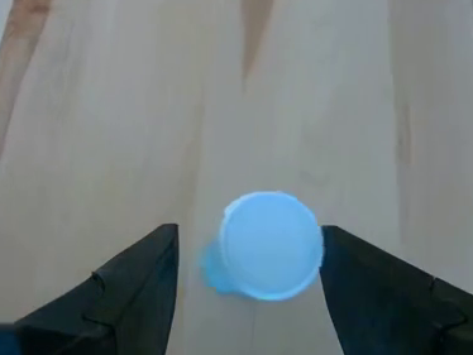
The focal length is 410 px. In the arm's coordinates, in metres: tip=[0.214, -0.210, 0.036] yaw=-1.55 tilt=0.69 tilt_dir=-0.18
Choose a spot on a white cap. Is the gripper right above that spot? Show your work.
White cap: pixel (271, 235)
Where the gripper would land: (256, 245)
Gap right in the image ≈ 0.001 m
Gap up in the image ≈ 0.001 m
Image right, in the arm's axes = (cos(yaw), sin(yaw)) = (cos(-1.55), sin(-1.55)) = (0.021, -1.000)
Image up, in the arm's axes = (-sin(yaw), cos(yaw)) = (1.000, 0.021)
Move = gap right · image right + gap up · image up = 0.001 · (0.021, -1.000) + 0.001 · (1.000, 0.021) = (0.001, -0.001) m
Target = tip + move = (0.214, -0.210) + (0.001, -0.001) = (0.215, -0.211) m
Length of the move = √(0.001² + (-0.001)²) = 0.001 m
Lined up (within 0.02 m)? 0.001 < 0.02, so yes
